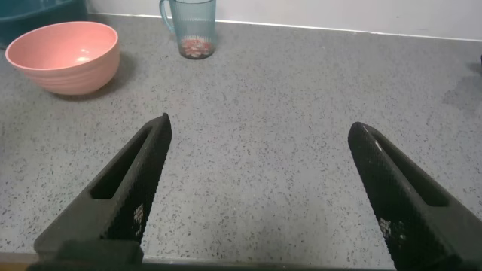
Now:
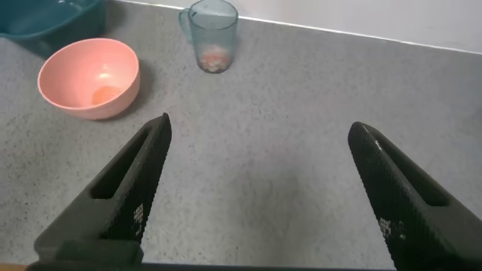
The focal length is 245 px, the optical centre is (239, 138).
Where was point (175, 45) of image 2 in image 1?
[156, 41]
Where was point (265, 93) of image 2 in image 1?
[250, 72]
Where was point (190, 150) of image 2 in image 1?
[175, 119]
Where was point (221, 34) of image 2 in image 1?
[201, 9]
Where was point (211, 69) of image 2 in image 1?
[193, 54]
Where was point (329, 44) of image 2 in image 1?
[306, 36]
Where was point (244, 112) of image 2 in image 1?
[230, 87]
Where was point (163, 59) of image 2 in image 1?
[145, 52]
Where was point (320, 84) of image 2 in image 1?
[303, 63]
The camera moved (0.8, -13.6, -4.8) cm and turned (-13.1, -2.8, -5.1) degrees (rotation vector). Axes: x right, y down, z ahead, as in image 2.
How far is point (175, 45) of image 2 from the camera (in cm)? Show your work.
In image 1: (156, 41)
Lens distortion: small
Corrected for the turn = (156, 41) rotated by (13.1, 2.8, 5.1) degrees = (172, -37)
Disparity in y = -37 - 45 = -82 px
Pixels from centre = -37 - 138 = -175 px
Depth = (focal length * move down - pixels from centre * move ahead) / disparity = (245 * (-13.6) - (-175) * (-4.8)) / (-82) = (-3332 - 840) / (-82) = -4172 / (-82) = 50.9 cm
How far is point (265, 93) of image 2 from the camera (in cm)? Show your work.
In image 1: (250, 72)
Lens distortion: small
Corrected for the turn = (250, 72) rotated by (13.1, 2.8, 5.1) degrees = (273, 8)
Disparity in y = 8 - 93 = -85 px
Pixels from centre = 8 - 138 = -130 px
Depth = (focal length * move down - pixels from centre * move ahead) / disparity = (245 * (-13.6) - (-130) * (-4.8)) / (-85) = (-3332 - 624) / (-85) = -3956 / (-85) = 46.5 cm
